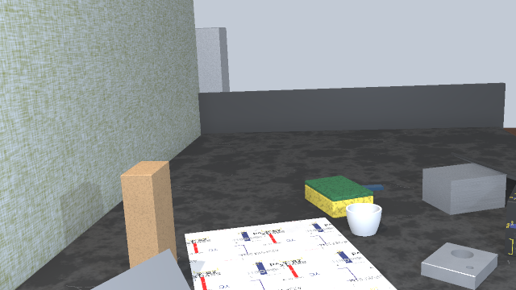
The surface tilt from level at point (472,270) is 5 degrees.
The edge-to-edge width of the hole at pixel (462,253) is 0.025m.
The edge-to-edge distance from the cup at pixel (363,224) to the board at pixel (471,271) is 0.096m.
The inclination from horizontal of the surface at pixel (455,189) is 90 degrees.
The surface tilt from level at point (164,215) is 90 degrees.
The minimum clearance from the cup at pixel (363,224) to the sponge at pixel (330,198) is 0.038m.
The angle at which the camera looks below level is 12 degrees.
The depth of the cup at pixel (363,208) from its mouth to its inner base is 0.025m.
